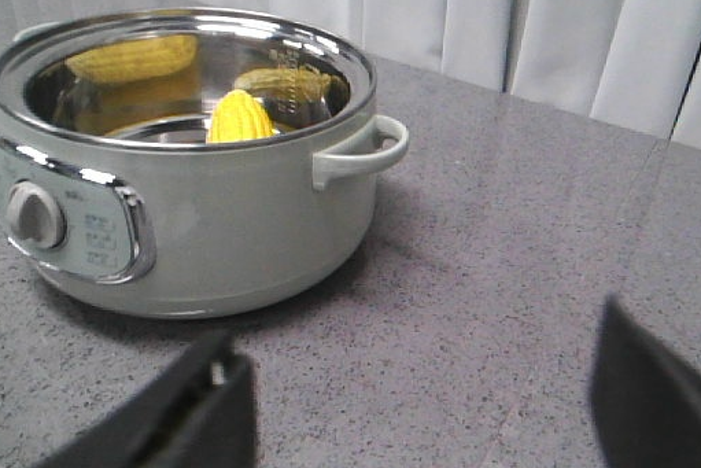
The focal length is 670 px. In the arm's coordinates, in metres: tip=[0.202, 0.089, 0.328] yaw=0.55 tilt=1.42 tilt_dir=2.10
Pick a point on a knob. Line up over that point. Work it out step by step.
Knob: pixel (33, 214)
Spot straight below the gripper: below the picture
Error right in the picture ~ -0.195 m
Error up in the picture ~ 0.227 m
Picture right, in the arm's axes = (cos(yaw), sin(yaw)) = (cos(0.55), sin(0.55)) = (0.853, 0.523)
Picture up, in the arm's axes = (-sin(yaw), cos(yaw)) = (-0.523, 0.853)
Move = error right * picture right + error up * picture up = -0.195 * (0.853, 0.523) + 0.227 * (-0.523, 0.853) = (-0.285, 0.092) m
Goal = tip + move = (0.202, 0.089) + (-0.285, 0.092) = (-0.083, 0.181) m
Distance to move = sqrt((-0.285)**2 + 0.092**2) = 0.299 m
Lined up to begin with (within 0.02 m)? 0.299 >= 0.02, so no
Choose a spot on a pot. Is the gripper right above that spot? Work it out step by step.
Pot: pixel (146, 218)
Spot straight below the gripper: below the picture
Error right in the picture ~ -0.133 m
Error up in the picture ~ 0.221 m
Picture right, in the arm's axes = (cos(yaw), sin(yaw)) = (cos(0.55), sin(0.55)) = (0.853, 0.523)
Picture up, in the arm's axes = (-sin(yaw), cos(yaw)) = (-0.523, 0.853)
Move = error right * picture right + error up * picture up = -0.133 * (0.853, 0.523) + 0.221 * (-0.523, 0.853) = (-0.229, 0.119) m
Goal = tip + move = (0.202, 0.089) + (-0.229, 0.119) = (-0.027, 0.208) m
Distance to move = sqrt((-0.229)**2 + 0.119**2) = 0.258 m
Lined up (within 0.02 m)? 0.258 >= 0.02, so no
